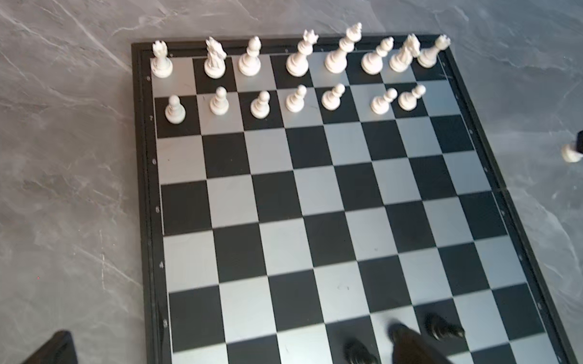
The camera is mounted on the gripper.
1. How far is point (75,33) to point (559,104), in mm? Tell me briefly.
distance from point (75,33) to point (559,104) is roughly 518 millimeters
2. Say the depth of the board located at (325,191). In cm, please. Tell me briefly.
In this image, the depth of the board located at (325,191) is roughly 27.2 centimeters.
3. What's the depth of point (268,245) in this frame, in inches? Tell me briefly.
From the viewpoint of this photo, point (268,245) is 9.6 inches away.
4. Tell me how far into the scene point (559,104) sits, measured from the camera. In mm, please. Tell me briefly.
In this image, the depth of point (559,104) is roughly 414 millimeters.
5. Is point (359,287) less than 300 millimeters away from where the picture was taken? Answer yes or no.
Yes
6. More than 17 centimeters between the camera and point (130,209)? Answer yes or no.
Yes
